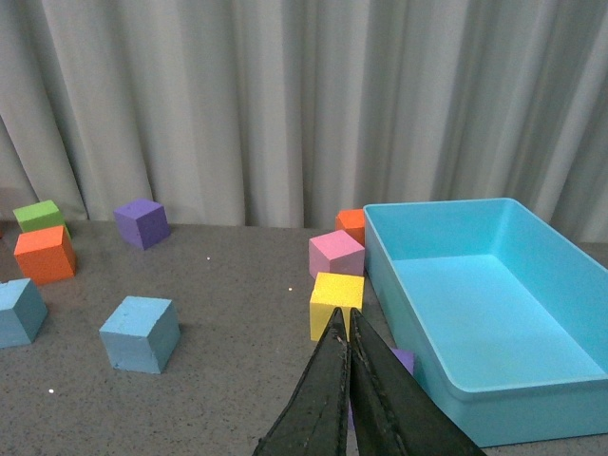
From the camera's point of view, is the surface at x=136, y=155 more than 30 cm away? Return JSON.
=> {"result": true}
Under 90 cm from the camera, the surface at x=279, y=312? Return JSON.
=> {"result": true}
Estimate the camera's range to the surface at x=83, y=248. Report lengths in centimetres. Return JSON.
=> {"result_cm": 64.2}
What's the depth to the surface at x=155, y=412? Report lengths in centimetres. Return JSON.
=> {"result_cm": 37.9}
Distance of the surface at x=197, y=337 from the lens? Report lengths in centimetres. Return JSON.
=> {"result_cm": 46.6}
